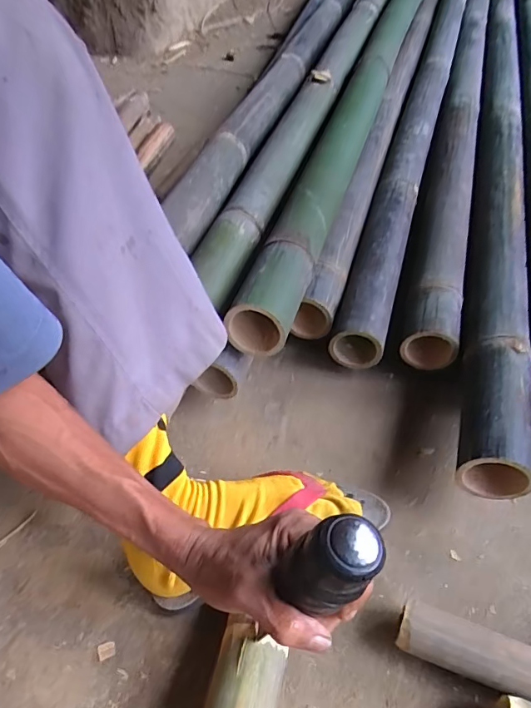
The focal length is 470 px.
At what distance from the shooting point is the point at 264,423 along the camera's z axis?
21.84 inches

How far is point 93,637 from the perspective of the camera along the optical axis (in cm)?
40.4

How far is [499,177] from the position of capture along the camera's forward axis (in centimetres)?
68.7

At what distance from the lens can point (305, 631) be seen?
0.23m

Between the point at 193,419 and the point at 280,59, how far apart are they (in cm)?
78.3

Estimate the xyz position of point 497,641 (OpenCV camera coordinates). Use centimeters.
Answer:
(18.4, 23.0, 36.3)

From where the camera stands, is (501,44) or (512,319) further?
(501,44)

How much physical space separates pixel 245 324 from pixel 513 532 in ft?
1.08

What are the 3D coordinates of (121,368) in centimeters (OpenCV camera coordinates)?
(-11.1, 1.2, 36.1)

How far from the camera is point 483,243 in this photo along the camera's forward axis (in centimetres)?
60.9

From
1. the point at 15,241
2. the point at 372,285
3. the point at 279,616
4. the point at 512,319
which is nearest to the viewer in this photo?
the point at 279,616

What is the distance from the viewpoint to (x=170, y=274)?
0.40 meters

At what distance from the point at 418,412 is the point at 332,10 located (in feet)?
3.19

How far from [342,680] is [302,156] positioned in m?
0.63

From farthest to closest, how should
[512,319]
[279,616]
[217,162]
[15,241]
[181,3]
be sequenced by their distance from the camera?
[181,3] > [217,162] > [512,319] > [15,241] > [279,616]

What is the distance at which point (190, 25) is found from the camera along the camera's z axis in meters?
1.56

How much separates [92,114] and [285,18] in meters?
1.34

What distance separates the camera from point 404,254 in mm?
633

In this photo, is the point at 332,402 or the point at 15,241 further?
the point at 332,402

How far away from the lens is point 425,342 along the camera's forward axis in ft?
1.76

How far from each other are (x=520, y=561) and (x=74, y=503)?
1.317 ft

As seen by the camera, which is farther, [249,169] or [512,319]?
[249,169]

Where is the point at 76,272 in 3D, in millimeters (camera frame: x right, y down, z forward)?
(-133, -55, 333)
